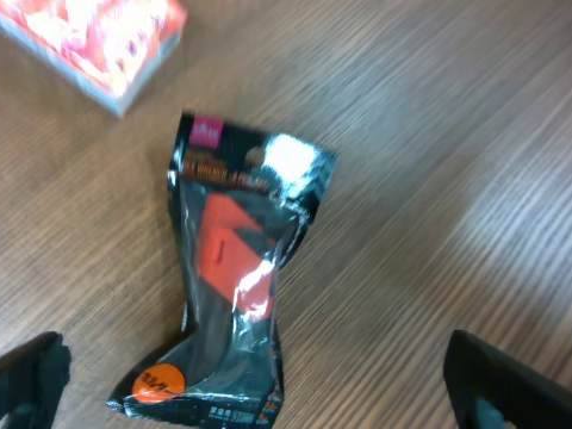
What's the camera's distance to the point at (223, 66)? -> 200 mm
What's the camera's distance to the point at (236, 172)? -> 176 mm
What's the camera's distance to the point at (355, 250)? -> 220 mm
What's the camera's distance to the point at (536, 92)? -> 279 mm
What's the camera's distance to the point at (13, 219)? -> 161 mm
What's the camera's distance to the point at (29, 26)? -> 144 mm
